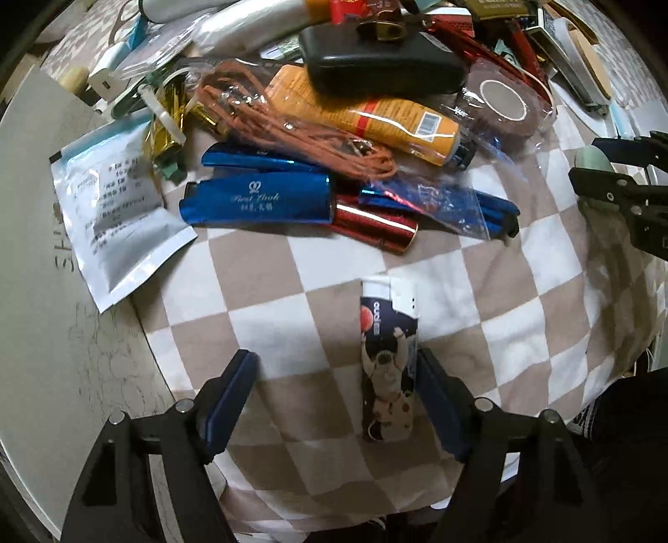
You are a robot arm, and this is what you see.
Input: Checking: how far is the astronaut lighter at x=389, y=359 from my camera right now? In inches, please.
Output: Approx. 4.0 in
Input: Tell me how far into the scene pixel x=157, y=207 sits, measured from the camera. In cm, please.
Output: Approx. 11.1 cm
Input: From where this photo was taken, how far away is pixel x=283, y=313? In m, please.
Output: Approx. 0.114 m
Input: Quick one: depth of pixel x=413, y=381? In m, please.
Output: Approx. 0.102 m
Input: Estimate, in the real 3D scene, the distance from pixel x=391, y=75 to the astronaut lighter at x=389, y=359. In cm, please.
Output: Approx. 12.4 cm
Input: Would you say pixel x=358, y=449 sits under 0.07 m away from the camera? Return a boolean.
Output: False
